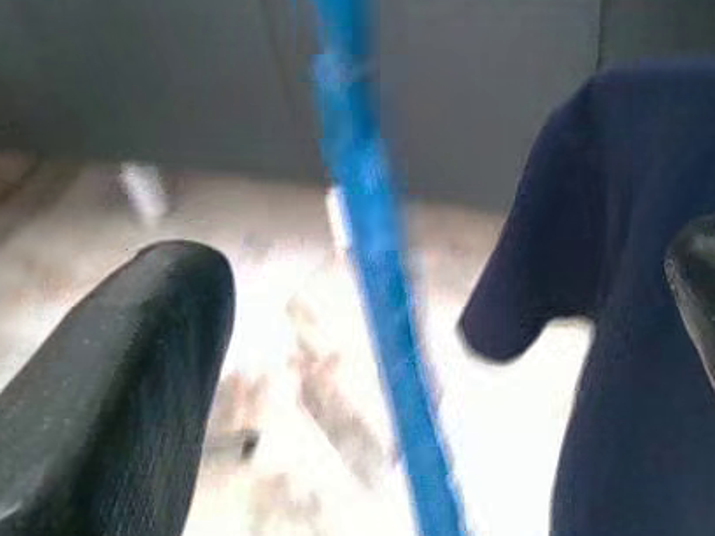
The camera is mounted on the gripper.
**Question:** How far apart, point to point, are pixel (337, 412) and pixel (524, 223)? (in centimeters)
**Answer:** about 72.6 centimeters

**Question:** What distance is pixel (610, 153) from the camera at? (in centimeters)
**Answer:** about 23.8 centimeters

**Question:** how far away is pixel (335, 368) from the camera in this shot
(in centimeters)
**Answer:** about 101.5 centimeters

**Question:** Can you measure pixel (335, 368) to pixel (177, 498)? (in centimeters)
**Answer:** about 94.3 centimeters

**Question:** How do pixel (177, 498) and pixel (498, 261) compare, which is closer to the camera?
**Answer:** pixel (177, 498)

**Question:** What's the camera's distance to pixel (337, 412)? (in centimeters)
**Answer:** about 97.1 centimeters

